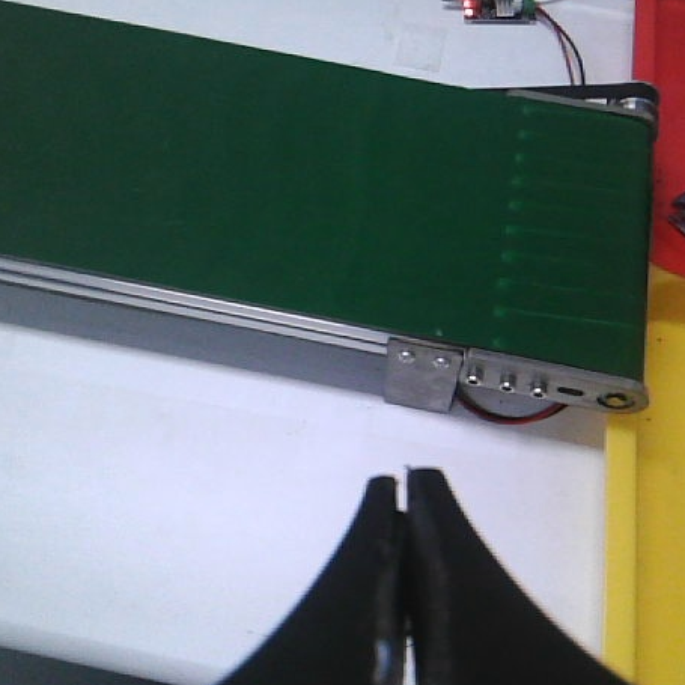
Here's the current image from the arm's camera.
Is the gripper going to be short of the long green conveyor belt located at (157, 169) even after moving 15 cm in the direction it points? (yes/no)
Yes.
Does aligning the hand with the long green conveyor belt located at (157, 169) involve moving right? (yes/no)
No.
